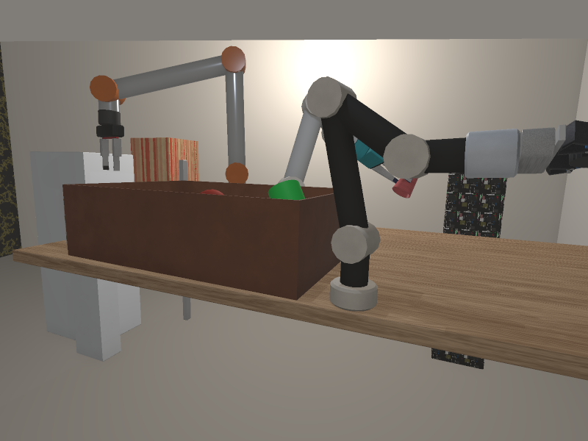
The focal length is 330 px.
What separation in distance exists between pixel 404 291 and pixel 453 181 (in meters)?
1.474

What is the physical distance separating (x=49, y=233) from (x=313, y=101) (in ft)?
7.368

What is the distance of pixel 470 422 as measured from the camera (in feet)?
5.019

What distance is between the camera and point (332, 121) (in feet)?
1.692

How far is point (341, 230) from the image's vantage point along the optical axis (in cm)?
51.9

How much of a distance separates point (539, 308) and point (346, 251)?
0.346 meters

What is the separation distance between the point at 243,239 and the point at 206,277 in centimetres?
11.7

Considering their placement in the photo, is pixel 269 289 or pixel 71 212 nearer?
pixel 269 289

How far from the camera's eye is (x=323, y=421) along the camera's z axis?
4.970ft

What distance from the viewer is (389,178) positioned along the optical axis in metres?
1.224

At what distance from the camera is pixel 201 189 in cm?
110.5

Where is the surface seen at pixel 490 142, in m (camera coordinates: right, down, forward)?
(0.238, -0.094, 0.402)

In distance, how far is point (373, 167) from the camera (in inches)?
47.81

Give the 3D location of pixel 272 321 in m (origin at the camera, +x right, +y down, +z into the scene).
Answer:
(-0.163, 0.758, 2.486)

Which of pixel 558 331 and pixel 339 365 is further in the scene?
pixel 339 365

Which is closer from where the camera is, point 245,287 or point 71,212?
point 245,287

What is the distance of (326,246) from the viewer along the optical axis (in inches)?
27.22
